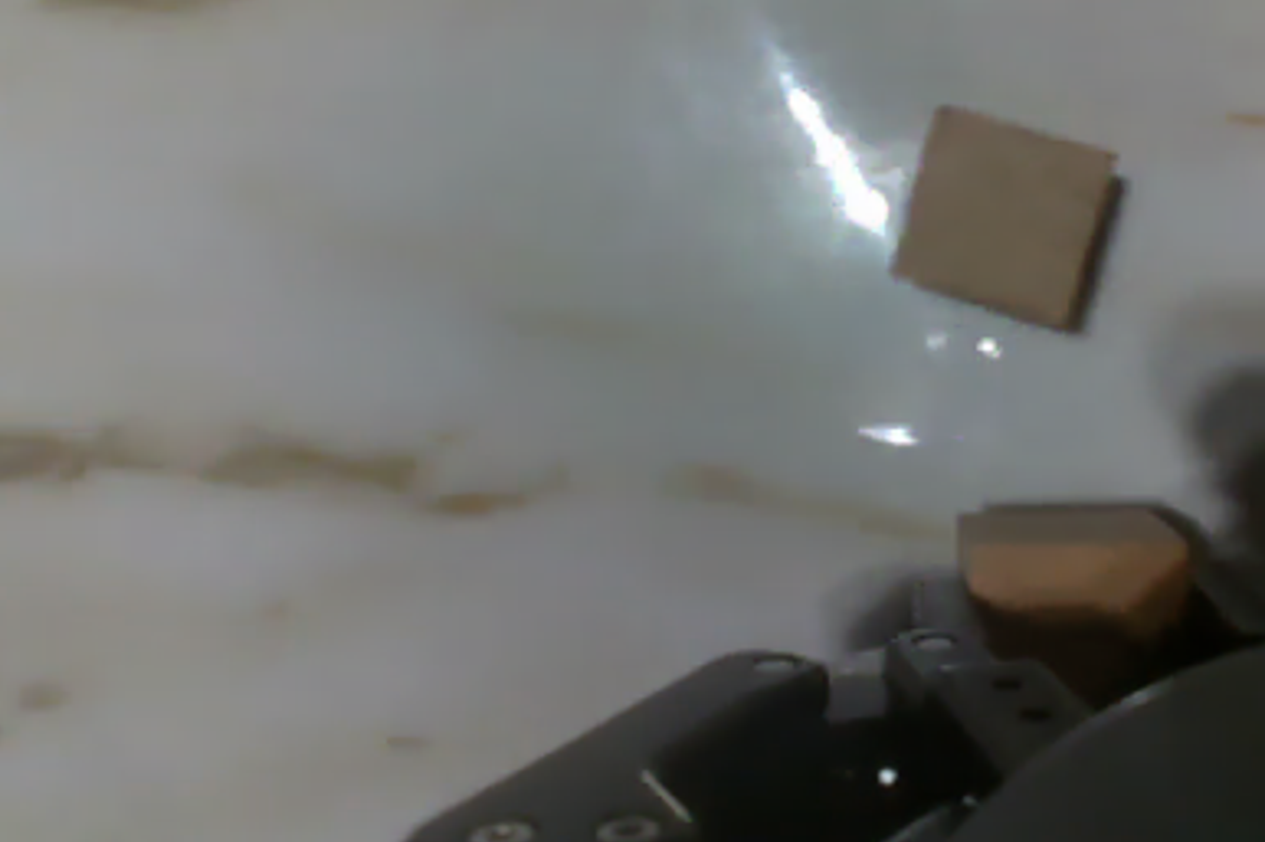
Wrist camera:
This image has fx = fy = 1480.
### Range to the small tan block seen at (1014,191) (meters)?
0.231

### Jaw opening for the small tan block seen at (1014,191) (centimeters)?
3.0

